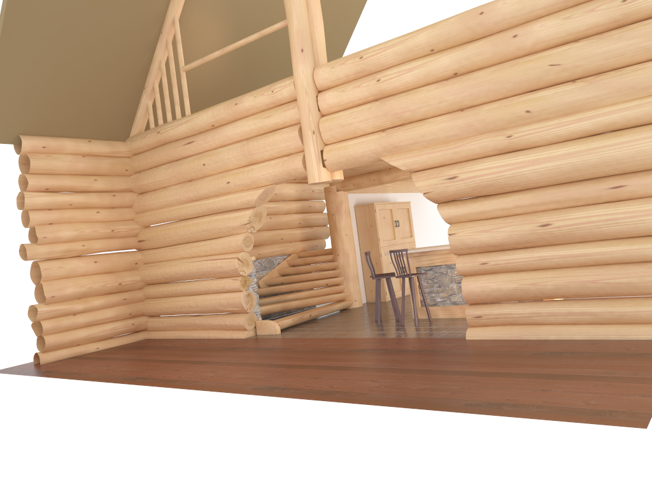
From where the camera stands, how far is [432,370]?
640cm

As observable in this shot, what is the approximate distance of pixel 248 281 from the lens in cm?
1084

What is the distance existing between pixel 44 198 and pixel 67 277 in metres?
1.62

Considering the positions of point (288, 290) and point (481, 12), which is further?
point (288, 290)

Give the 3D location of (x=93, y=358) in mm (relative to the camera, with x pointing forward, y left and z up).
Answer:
(10565, 4354, -2138)

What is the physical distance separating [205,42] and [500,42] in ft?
24.2

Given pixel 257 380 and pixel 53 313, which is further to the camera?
pixel 53 313

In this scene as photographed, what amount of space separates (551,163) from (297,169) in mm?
4171

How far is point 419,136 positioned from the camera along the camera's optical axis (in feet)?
26.8

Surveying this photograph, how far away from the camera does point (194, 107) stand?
13.4 meters

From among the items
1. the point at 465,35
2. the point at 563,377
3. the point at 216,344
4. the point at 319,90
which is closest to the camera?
the point at 563,377

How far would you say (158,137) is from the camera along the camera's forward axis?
11.8 metres

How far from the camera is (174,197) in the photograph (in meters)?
11.6

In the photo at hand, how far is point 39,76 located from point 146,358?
218 inches

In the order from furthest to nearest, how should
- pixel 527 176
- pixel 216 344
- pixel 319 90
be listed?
pixel 216 344 > pixel 319 90 > pixel 527 176

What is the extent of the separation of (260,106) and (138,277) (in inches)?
193

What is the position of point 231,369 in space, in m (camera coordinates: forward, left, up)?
(7.90, 1.32, -1.75)

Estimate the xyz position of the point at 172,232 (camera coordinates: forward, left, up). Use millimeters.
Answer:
(11783, 3195, 259)

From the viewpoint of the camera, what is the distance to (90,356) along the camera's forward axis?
35.6 ft

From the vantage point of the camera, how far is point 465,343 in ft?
25.0

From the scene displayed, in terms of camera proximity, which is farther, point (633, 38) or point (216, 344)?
point (216, 344)

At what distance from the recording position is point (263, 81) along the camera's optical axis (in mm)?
14516

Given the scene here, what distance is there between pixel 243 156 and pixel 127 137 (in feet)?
12.2
